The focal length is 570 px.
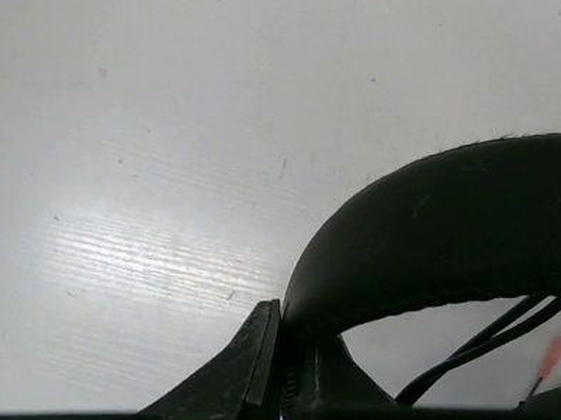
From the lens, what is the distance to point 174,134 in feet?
1.43

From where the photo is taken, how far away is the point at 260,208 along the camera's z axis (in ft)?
1.40

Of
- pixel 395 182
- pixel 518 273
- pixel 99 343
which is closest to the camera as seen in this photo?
pixel 518 273

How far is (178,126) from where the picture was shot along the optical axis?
437 mm

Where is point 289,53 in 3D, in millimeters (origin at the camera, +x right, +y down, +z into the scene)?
(7, -119, 444)

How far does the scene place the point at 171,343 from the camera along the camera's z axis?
0.41 meters

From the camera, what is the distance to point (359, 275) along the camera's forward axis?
0.10 meters

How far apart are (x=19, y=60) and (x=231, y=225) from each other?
0.665 feet

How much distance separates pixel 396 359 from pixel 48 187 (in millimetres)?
289

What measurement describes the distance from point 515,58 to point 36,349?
426 millimetres

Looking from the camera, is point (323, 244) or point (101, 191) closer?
point (323, 244)

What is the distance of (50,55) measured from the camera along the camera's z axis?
0.45m

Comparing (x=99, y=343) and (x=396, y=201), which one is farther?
(x=99, y=343)

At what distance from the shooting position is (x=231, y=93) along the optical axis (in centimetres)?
44.0

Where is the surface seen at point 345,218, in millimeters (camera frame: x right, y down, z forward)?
(13, 2, 111)

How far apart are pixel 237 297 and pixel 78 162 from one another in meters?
0.16

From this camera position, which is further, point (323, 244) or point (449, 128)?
point (449, 128)

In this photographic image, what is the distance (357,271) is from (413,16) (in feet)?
1.29

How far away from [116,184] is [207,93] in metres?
0.10

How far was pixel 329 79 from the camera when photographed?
1.447 ft

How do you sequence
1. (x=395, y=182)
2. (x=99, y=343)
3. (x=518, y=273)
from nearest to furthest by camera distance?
(x=518, y=273) → (x=395, y=182) → (x=99, y=343)

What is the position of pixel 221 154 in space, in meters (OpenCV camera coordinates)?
(-0.043, -0.041, 0.434)

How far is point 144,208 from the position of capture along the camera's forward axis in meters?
0.43
